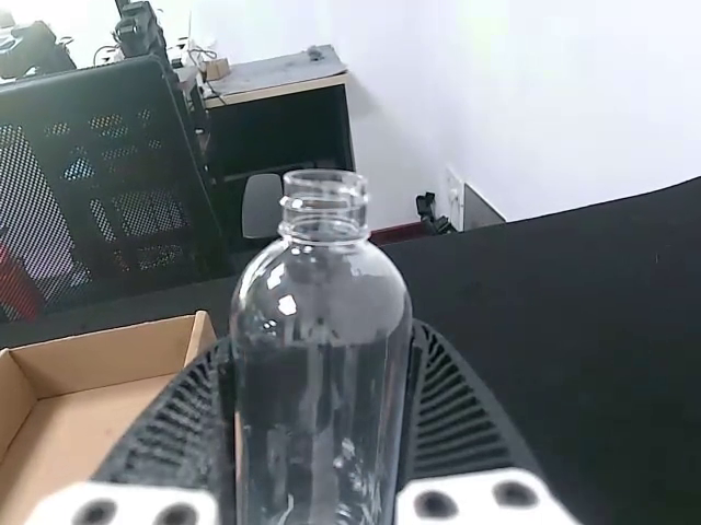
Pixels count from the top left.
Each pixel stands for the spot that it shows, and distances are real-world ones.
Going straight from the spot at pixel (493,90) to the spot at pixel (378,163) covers 65.9cm.
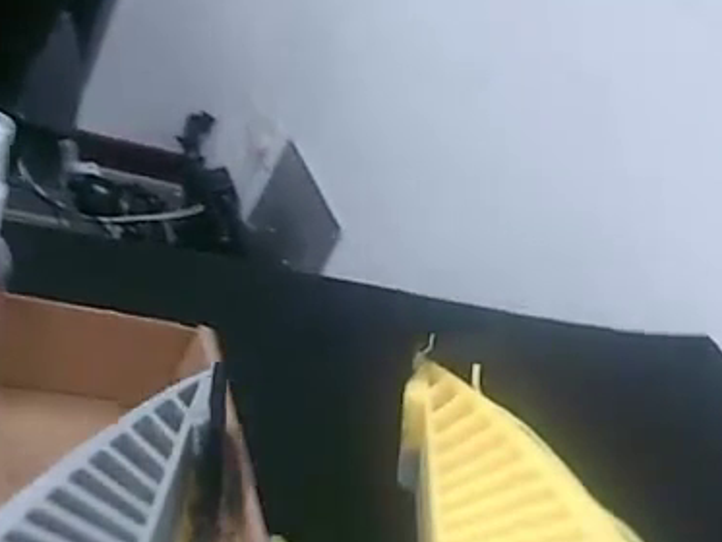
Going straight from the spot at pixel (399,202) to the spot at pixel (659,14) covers 45.6cm.
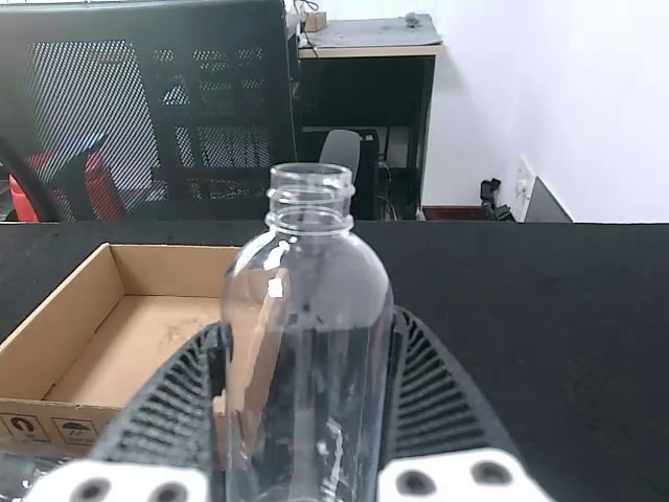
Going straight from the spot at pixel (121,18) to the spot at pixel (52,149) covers 21.3cm.
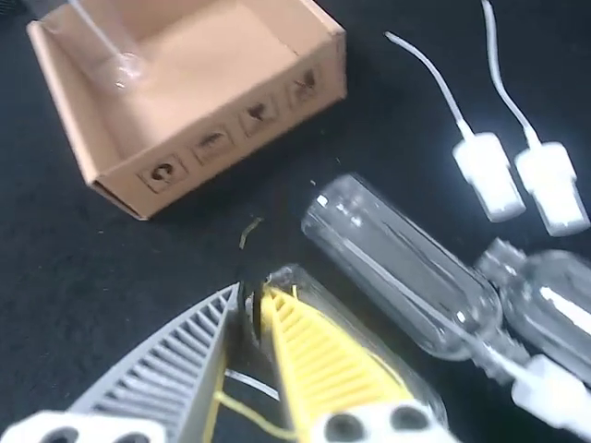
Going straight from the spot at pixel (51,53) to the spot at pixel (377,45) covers 22.0cm.
